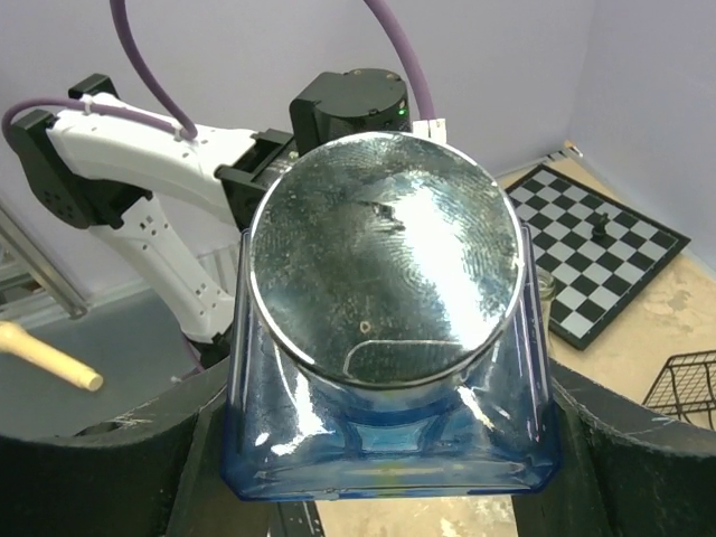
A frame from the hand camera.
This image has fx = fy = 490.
Question: Estimate the camera's range to the cap near (388, 263). [centimeters] Answer in JSON.
Answer: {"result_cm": 8.7}

Question: the camera and the blue shoulders near (382, 449) less than 20cm apart? Answer in JSON.
Answer: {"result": true}

Question: How far off is pixel (696, 410) from whoever took this picture, in centimeters? Answer in JSON.
Answer: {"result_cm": 61.3}

Question: From this vantage point, how far off is pixel (397, 392), in centimeters? Answer in JSON.
Answer: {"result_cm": 7.7}

Question: between pixel (571, 185) and pixel (87, 33) which is further from camera
Answer in JSON.
Answer: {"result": "pixel (571, 185)"}

Question: Is pixel (299, 399) in front of pixel (304, 145), as seen from the camera? Answer in JSON.
Answer: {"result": true}

Question: What's the camera depth reading for pixel (395, 463), in centimeters? Answer in JSON.
Answer: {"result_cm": 8.3}

Question: Could you tell me how far apart the blue shoulders near (382, 449) and the cap near (388, 263) really are, in centimeters? Answer in JSON.
Answer: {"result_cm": 3.2}

